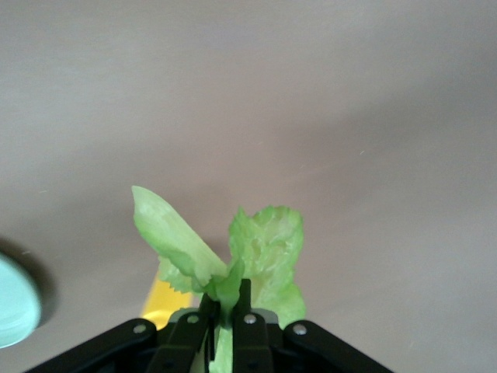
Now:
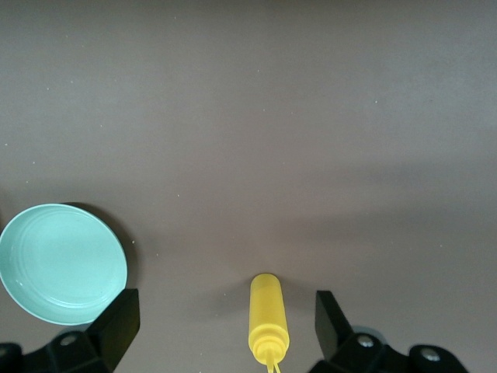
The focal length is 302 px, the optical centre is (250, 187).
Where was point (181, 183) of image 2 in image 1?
[39, 178]
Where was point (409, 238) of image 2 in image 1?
[322, 156]
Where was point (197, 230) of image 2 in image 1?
[84, 221]
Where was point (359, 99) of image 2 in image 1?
[192, 0]
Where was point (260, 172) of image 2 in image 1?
[116, 136]
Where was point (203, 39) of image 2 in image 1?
out of view
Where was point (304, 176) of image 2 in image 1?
[168, 124]
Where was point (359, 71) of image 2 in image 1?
out of view
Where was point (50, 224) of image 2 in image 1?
out of view
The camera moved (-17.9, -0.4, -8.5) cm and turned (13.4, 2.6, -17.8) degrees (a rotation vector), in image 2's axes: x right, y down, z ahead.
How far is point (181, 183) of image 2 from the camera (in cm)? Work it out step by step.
In image 1: (39, 178)
Lens distortion: small
Corrected for the turn = (39, 178) rotated by (-13.4, -2.6, 17.8) degrees = (22, 180)
Parallax in x = 22 - 181 = -159 px
Pixels from centre = 22 - 250 = -228 px
Depth = (focal length * move right - pixels from centre * move ahead) / parallax = (302 * (-17.9) - (-228) * (-8.5)) / (-159) = (-5405.8 - 1938) / (-159) = -7343.8 / (-159) = 46.2 cm
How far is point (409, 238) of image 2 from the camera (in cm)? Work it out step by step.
In image 1: (322, 156)
Lens distortion: small
Corrected for the turn = (322, 156) rotated by (-13.4, -2.6, 17.8) degrees = (304, 247)
Parallax in x = 304 - 409 = -105 px
Pixels from centre = 304 - 250 = 54 px
Depth = (focal length * move right - pixels from centre * move ahead) / parallax = (302 * (-17.9) - 54 * (-8.5)) / (-105) = (-5405.8 - (-459)) / (-105) = -4946.8 / (-105) = 47.1 cm
